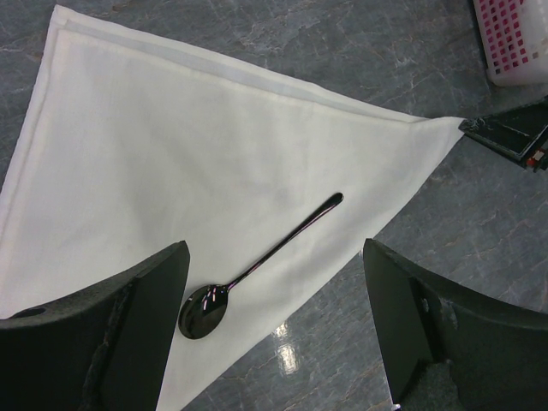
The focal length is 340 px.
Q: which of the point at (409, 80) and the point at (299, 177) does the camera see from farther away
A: the point at (409, 80)
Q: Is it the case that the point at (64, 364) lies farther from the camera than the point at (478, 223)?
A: no
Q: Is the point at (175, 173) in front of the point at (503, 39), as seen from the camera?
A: yes
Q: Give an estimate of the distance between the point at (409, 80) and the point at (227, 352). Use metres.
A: ~0.372 m
